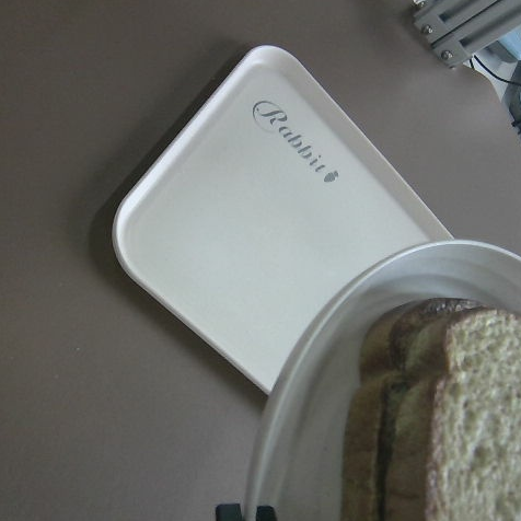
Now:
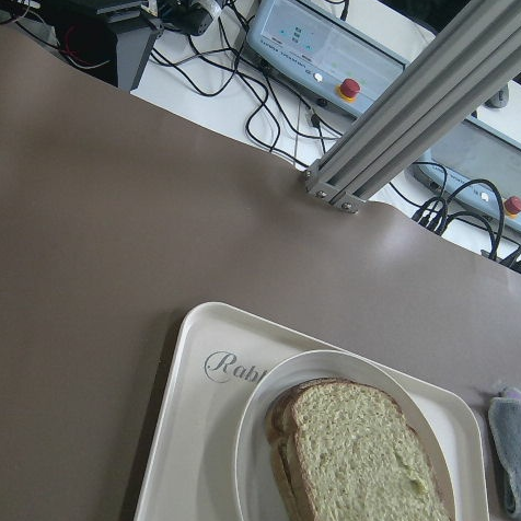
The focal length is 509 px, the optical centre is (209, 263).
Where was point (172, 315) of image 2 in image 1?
[242, 49]
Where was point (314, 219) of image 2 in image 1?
[410, 51]
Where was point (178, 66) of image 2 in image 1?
out of view
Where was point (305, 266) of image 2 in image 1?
[385, 85]
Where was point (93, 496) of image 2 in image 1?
[111, 148]
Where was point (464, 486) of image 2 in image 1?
hidden
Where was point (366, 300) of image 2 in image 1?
[430, 147]
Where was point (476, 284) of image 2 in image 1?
out of view
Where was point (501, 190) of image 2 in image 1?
out of view
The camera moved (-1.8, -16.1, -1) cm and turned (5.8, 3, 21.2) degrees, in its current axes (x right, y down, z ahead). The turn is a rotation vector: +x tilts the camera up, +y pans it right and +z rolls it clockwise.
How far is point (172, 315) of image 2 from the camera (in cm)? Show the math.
Match in image 1: (242, 49)
Lens distortion: small
With the camera's turn undone = (242, 49) rotated by (-5.8, -3, -21.2) degrees = (148, 113)
Shift in y = 113 − 315 = -202 px
Pixels from centre = 113 − 263 = -150 px
Depth = (focal length × move down − pixels from centre × move ahead) ÷ shift = (509 × (-16.1) − (-150) × (-1)) ÷ (-202) = (-8194.9 − 150) ÷ (-202) = -8344.9 ÷ (-202) = 41.3 cm
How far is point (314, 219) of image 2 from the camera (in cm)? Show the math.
Match in image 1: (410, 51)
Lens distortion: small
With the camera's turn undone = (410, 51) rotated by (-5.8, -3, -21.2) degrees = (297, 61)
Shift in y = 61 − 219 = -158 px
Pixels from centre = 61 − 263 = -202 px
Depth = (focal length × move down − pixels from centre × move ahead) ÷ shift = (509 × (-16.1) − (-202) × (-1)) ÷ (-158) = (-8194.9 − 202) ÷ (-158) = -8396.9 ÷ (-158) = 53.1 cm
